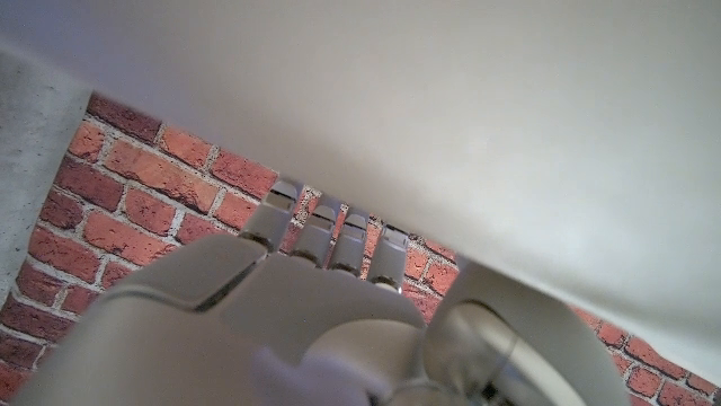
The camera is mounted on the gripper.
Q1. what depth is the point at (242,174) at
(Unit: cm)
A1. Approximately 48.4 cm.

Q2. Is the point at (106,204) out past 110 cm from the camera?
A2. No.

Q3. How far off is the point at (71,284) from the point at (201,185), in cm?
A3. Approximately 30.0 cm.

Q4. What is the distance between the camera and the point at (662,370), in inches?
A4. Approximately 24.8 in.

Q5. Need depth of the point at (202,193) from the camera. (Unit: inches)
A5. Approximately 18.8 in.

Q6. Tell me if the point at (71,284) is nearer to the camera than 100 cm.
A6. Yes.

